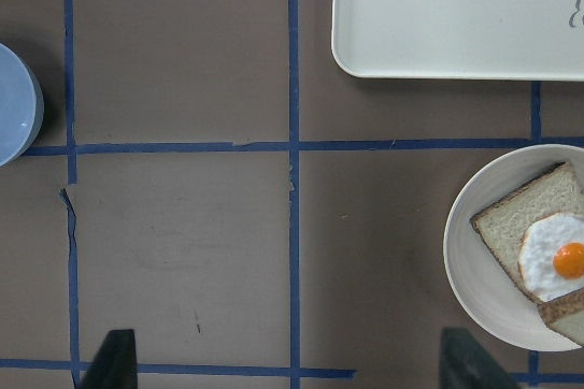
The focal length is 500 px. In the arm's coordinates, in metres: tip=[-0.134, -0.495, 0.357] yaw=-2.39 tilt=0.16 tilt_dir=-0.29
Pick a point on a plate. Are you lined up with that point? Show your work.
Plate: at (484, 290)
Spot straight below the gripper: (288, 225)
Gap right in the image ~ 0.195 m
Gap up in the image ~ -0.069 m
Image right, in the arm's axes = (cos(yaw), sin(yaw)) = (cos(-2.39), sin(-2.39)) = (-0.731, -0.683)
Image up, in the arm's axes = (-sin(yaw), cos(yaw)) = (0.683, -0.731)
Move = gap right * image right + gap up * image up = 0.195 * (-0.731, -0.683) + (-0.069) * (0.683, -0.731) = (-0.190, -0.083) m
Target = tip + move = (-0.134, -0.495) + (-0.190, -0.083) = (-0.324, -0.578) m
Distance to move = sqrt((-0.190)**2 + (-0.083)**2) = 0.207 m
Lined up (within 0.02 m)? 0.207 >= 0.02, so no
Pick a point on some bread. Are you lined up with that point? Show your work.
Bread: at (554, 192)
Spot straight below the gripper: (288, 225)
Gap right in the image ~ 0.257 m
Gap up in the image ~ 0.030 m
Image right, in the arm's axes = (cos(yaw), sin(yaw)) = (cos(-2.39), sin(-2.39)) = (-0.731, -0.683)
Image up, in the arm's axes = (-sin(yaw), cos(yaw)) = (0.683, -0.731)
Move = gap right * image right + gap up * image up = 0.257 * (-0.731, -0.683) + 0.030 * (0.683, -0.731) = (-0.167, -0.197) m
Target = tip + move = (-0.134, -0.495) + (-0.167, -0.197) = (-0.301, -0.692) m
Distance to move = sqrt((-0.167)**2 + (-0.197)**2) = 0.258 m
Lined up (within 0.02 m)? 0.258 >= 0.02, so no
